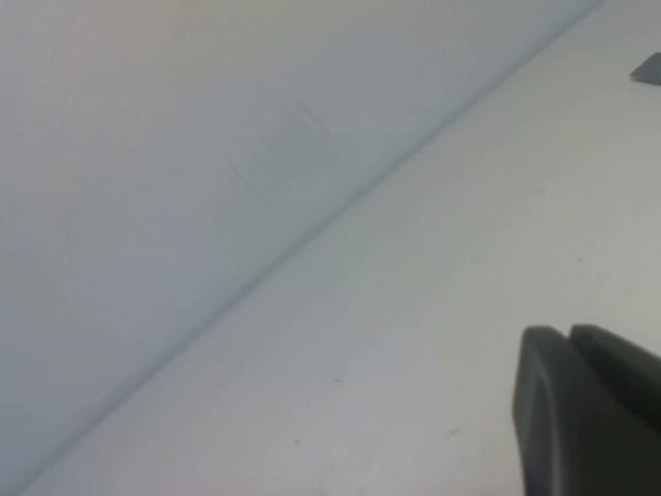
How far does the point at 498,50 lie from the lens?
813 mm

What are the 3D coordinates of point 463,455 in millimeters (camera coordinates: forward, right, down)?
(399, 85, 123)

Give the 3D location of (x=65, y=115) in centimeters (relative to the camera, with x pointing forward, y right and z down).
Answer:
(69.6, -28.9, -16.1)

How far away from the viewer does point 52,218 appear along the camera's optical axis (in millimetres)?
728

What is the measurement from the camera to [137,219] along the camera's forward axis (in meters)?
0.753

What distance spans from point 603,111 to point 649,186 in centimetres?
15.6

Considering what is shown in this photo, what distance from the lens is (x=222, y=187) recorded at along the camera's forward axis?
30.24 inches

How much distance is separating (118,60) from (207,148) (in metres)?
0.133

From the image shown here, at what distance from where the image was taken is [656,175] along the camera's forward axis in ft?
1.542

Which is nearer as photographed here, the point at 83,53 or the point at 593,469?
the point at 593,469

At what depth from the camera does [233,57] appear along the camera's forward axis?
0.721 meters

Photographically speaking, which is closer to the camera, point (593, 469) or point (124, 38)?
point (593, 469)

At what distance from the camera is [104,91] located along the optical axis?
2.290 feet

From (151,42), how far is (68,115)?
0.121m

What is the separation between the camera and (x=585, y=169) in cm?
54.4

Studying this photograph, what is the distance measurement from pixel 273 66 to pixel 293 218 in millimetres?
190

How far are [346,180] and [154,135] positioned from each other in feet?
0.803

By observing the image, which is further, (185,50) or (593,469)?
(185,50)

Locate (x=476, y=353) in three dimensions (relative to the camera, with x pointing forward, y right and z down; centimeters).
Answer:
(46.2, 10.9, 6.8)

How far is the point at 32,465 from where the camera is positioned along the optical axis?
832 millimetres

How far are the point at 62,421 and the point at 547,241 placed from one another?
65.7cm
